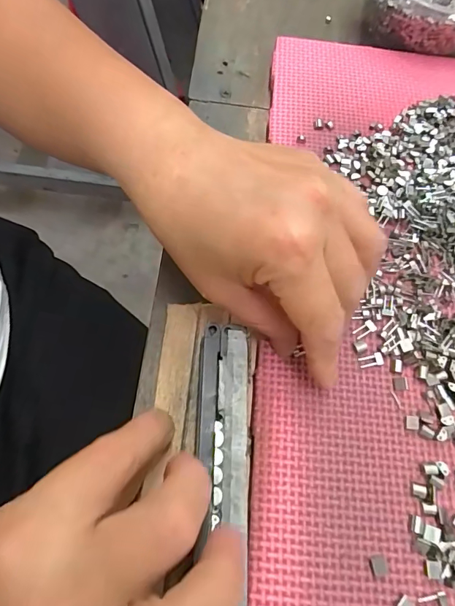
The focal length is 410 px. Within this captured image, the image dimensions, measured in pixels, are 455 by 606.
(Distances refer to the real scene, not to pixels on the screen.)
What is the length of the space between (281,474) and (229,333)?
0.068 m

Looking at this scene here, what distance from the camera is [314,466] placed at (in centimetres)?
20.5

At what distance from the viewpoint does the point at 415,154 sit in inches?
10.25

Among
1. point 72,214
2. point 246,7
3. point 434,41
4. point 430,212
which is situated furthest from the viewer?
point 72,214

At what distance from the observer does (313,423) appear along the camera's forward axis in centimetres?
21.1

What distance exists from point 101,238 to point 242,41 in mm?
751

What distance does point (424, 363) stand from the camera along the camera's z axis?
22.1 cm

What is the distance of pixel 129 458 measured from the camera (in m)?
0.168

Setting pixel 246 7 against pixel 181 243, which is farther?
pixel 246 7

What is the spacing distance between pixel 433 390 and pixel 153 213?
0.165 m

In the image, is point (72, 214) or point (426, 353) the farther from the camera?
point (72, 214)

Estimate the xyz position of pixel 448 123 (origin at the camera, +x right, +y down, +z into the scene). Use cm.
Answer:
(15.2, -12.5, 26.7)

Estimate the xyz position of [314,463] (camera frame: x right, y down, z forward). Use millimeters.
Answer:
(41, 72, 205)

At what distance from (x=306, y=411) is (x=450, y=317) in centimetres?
9.6

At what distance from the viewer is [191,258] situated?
0.175 metres

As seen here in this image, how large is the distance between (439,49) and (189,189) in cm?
26.6

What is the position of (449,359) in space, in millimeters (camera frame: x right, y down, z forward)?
(115, 27, 220)

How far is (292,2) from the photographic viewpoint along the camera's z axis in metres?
0.325

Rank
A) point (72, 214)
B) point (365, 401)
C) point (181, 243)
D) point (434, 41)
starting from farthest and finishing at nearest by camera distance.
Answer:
point (72, 214)
point (434, 41)
point (365, 401)
point (181, 243)

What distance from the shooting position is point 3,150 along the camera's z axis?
1.037 meters

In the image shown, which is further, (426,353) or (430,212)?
(430,212)

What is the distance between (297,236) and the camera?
0.147 meters

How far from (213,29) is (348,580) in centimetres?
36.4
